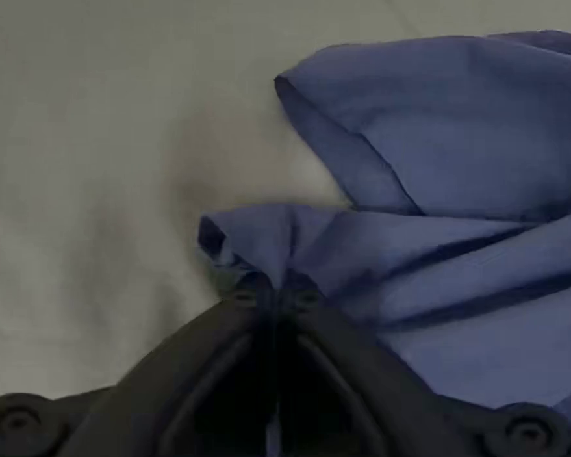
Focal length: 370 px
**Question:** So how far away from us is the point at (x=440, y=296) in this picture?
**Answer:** 16 centimeters

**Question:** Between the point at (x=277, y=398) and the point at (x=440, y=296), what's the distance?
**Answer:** 9 centimeters

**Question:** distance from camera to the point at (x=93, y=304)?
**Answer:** 13 centimeters

